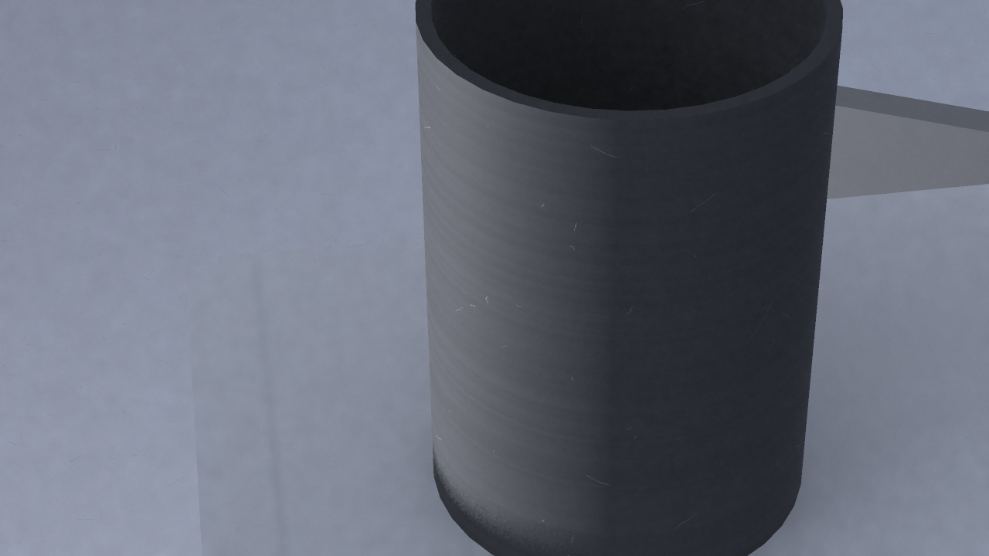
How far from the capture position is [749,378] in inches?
16.88

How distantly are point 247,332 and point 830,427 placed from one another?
136 mm

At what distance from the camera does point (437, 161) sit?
417 millimetres

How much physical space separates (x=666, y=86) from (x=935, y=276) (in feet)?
0.34

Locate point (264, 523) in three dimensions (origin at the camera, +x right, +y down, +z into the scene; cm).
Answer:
(-4.8, 5.2, 46.8)

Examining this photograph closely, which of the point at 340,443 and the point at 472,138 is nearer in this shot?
the point at 472,138

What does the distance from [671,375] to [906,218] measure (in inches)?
6.13

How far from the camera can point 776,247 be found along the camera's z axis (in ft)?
1.36

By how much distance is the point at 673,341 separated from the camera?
0.41m

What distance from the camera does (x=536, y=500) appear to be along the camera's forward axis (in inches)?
17.46

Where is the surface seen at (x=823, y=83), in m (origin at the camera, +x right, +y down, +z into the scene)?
(0.060, -0.035, 0.404)

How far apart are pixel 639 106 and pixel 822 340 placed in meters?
0.08

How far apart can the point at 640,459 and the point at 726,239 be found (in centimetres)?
5.2

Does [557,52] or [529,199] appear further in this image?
[557,52]

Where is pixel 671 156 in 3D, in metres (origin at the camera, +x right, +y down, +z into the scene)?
(0.031, -0.021, 0.390)

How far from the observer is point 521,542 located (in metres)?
0.45

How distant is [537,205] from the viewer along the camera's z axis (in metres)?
0.40

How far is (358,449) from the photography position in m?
0.49

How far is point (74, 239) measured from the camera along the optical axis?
2.61 m

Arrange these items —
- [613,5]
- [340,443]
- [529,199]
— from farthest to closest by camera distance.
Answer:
[340,443], [613,5], [529,199]

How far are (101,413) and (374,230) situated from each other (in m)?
0.43

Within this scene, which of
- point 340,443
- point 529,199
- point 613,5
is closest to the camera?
point 529,199

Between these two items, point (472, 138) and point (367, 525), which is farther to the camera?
point (367, 525)
